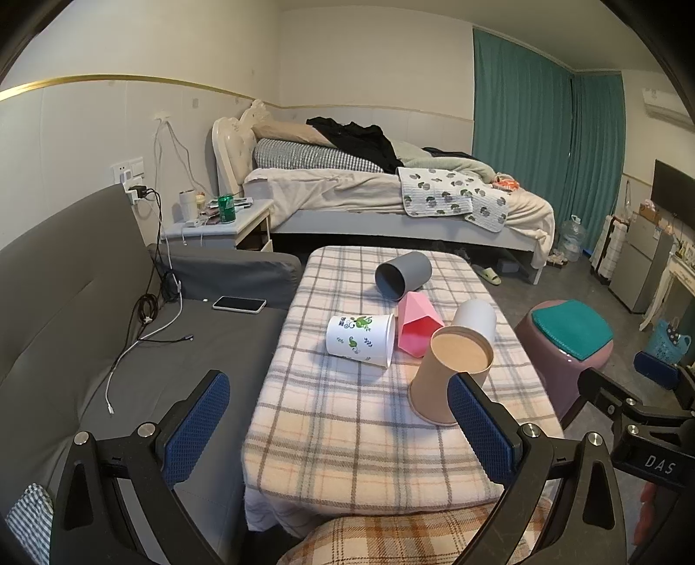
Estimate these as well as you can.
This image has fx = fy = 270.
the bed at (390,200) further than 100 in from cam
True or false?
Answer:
False.
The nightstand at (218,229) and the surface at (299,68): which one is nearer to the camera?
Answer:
nightstand at (218,229)
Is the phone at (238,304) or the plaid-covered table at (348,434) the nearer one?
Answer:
plaid-covered table
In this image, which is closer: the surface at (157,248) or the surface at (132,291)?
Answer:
surface at (132,291)
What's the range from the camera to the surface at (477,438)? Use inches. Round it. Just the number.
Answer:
3
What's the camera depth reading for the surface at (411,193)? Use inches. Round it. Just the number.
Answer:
52
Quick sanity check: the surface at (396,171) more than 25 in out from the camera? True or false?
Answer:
True.
